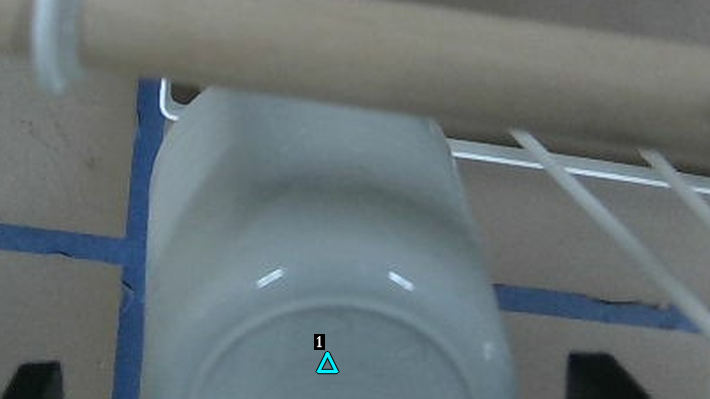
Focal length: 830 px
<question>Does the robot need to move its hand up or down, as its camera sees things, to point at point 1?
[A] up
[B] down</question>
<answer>A</answer>
